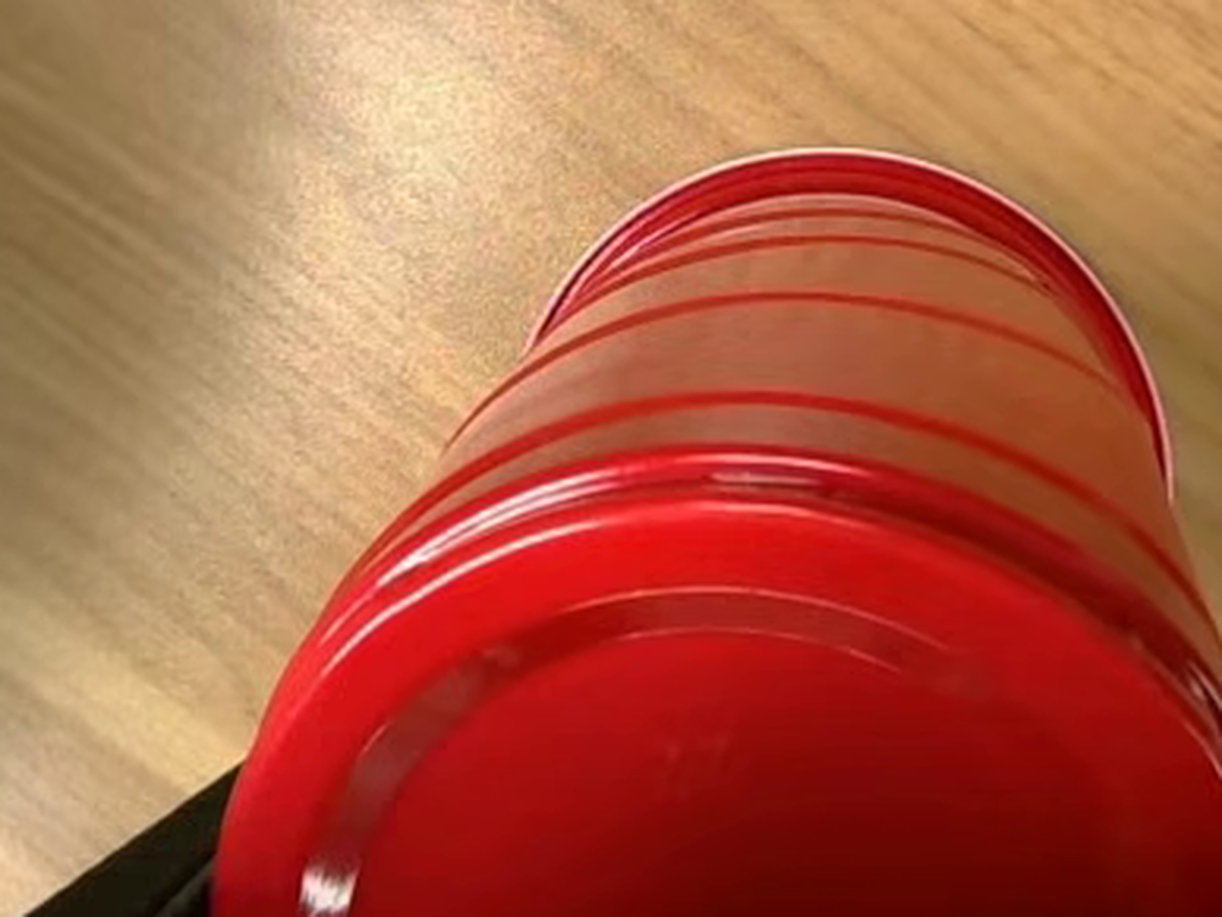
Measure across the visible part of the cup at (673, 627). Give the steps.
Actual size ~ 5.4 cm
Opposite edges: (316, 627), (1214, 627)
Size in the image = 1214 - 316 = 898 px
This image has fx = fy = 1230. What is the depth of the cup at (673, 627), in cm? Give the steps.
Depth = focal length * actual size / size in the image = 1230 * 5.4 / 898 = 7.4 cm
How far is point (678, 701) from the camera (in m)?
0.067
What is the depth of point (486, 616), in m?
0.067
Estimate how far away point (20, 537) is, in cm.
19.4
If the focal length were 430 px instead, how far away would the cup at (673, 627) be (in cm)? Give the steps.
Depth = focal length * actual size / size in the image = 430 * 5.4 / 898 = 2.6 cm
